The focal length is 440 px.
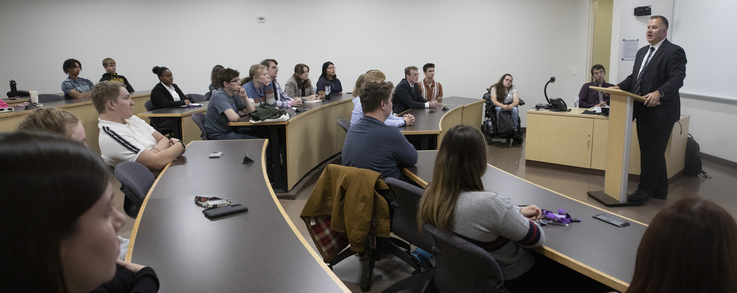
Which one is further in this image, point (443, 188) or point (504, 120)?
point (504, 120)

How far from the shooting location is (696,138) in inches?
217

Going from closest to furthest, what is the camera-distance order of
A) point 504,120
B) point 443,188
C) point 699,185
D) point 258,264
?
point 258,264 < point 443,188 < point 699,185 < point 504,120

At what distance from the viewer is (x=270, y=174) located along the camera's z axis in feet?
15.4

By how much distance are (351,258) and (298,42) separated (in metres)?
5.80

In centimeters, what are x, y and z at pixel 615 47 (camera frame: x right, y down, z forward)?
(336, -135, 592)

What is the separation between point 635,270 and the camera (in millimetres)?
1015

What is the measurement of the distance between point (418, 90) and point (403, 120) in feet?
6.03

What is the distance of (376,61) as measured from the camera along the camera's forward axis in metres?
8.12

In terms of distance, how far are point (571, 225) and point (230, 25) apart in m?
7.42

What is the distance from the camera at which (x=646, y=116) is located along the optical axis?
374cm

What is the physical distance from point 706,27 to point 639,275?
5.71 meters

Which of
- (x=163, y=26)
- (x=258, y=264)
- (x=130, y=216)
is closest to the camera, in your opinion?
(x=258, y=264)

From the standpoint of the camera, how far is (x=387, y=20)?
797 cm

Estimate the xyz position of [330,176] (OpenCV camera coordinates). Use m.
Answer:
(-0.21, 0.16, 2.37)

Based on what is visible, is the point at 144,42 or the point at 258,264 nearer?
the point at 258,264

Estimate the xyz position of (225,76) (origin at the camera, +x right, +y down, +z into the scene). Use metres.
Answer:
(-1.44, -0.70, 4.37)

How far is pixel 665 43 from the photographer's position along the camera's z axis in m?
3.64

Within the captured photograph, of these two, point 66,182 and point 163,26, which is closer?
point 66,182

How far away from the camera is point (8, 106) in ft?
16.2

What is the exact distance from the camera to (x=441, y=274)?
1905 mm

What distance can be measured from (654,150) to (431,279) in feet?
9.06

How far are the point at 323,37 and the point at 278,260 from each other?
23.0 ft
